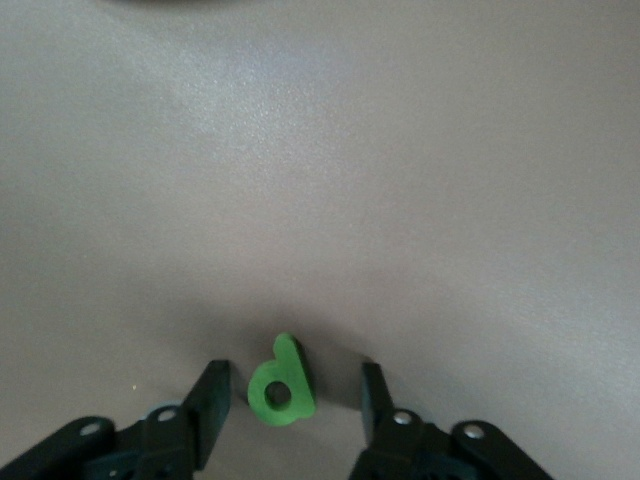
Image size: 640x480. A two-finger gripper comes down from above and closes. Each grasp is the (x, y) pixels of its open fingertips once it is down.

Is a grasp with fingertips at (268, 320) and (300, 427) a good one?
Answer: Yes

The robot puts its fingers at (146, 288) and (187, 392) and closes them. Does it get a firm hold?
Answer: No

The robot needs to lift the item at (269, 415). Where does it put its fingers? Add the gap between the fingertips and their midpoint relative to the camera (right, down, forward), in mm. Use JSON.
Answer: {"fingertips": [[224, 387], [336, 362]], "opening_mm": 46, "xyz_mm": [-17, 53, 154]}

